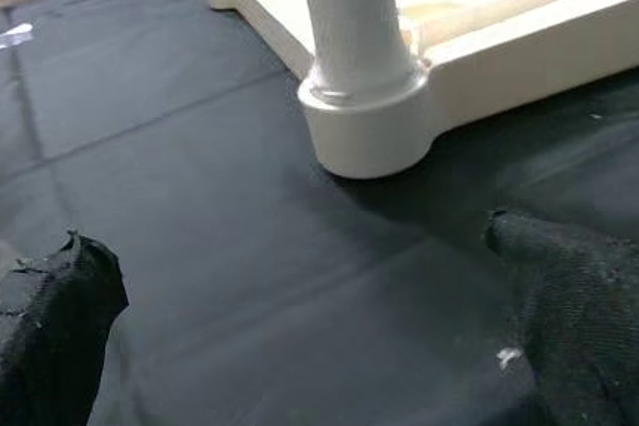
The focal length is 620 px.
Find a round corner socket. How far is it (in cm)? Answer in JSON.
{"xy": [366, 141], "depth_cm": 24.3}
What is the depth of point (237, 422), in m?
0.168
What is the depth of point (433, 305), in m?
0.189
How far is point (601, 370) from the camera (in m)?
0.073
